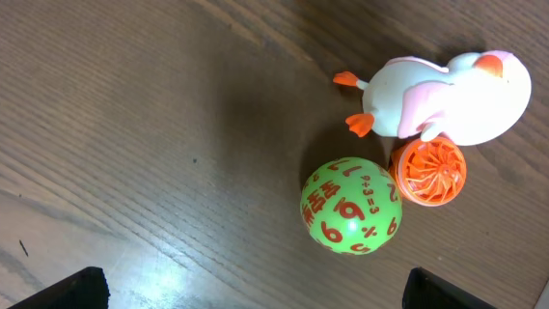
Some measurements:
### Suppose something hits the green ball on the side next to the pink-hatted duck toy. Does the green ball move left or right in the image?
left

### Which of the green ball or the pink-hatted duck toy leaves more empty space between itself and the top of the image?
the green ball

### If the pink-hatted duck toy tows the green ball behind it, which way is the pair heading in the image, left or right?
right

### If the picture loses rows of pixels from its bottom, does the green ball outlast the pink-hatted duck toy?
no

